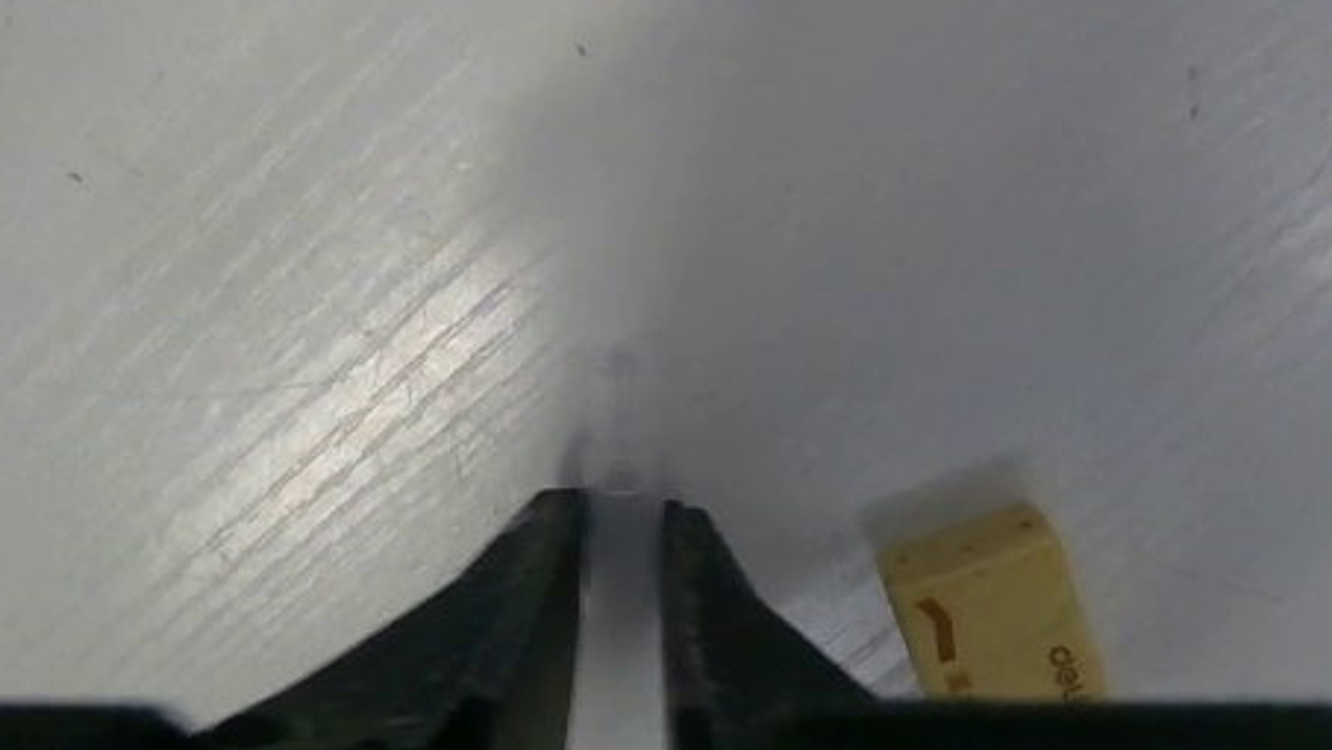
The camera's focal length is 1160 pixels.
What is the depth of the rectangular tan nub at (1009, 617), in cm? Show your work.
Physical size ≈ 2.1 cm
Endpoints: (912, 653), (1076, 594)
Apparent size = √((1076 − 912)² + (653 − 594)²) = 174 px
Depth = focal length × physical size ÷ apparent size = 1160 × 2.1 ÷ 174 = 14.0 cm
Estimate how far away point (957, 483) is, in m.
0.15
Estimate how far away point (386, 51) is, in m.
0.14
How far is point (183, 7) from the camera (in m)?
0.14
